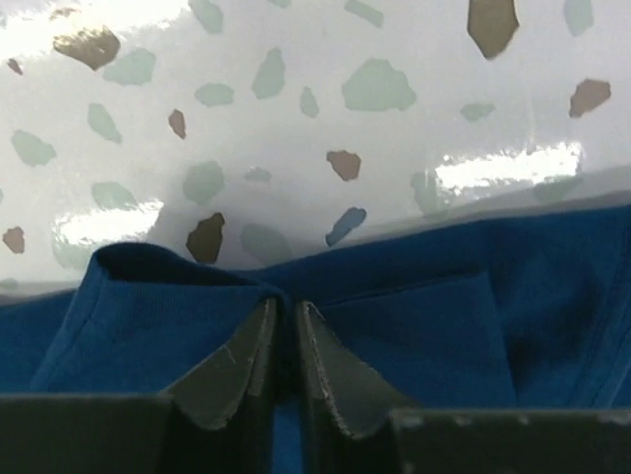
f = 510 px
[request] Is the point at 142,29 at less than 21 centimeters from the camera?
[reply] yes
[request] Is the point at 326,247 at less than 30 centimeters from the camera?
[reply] yes
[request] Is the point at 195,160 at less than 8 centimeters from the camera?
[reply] no
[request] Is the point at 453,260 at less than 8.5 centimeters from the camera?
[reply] no
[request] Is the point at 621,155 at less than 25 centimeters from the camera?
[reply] yes
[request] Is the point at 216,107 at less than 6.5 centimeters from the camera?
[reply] no
